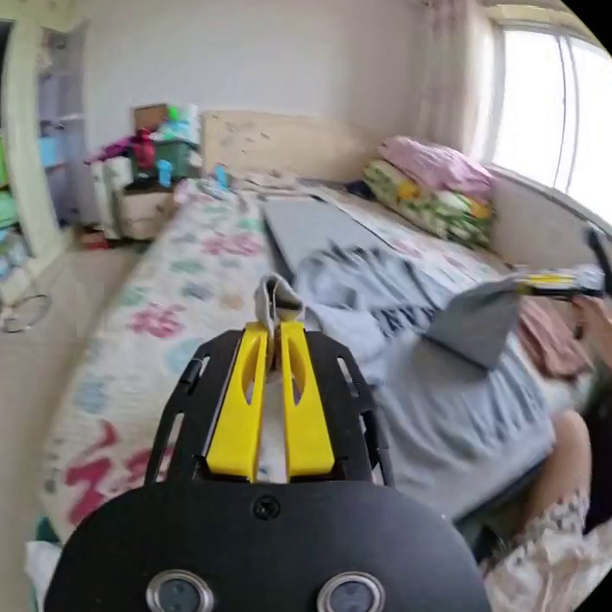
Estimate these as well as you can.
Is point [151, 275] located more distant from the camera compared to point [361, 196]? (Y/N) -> N
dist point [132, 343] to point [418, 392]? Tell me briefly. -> Looks like 26.0 in.
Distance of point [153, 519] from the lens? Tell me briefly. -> That's 1.3 in.
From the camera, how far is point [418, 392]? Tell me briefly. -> It's about 18.8 in away.
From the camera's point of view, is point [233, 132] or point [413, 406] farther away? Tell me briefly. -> The more distant is point [233, 132].
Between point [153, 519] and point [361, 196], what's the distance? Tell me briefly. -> It comes to 101.3 in.
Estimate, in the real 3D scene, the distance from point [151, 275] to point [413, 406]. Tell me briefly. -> About 33.4 in apart.
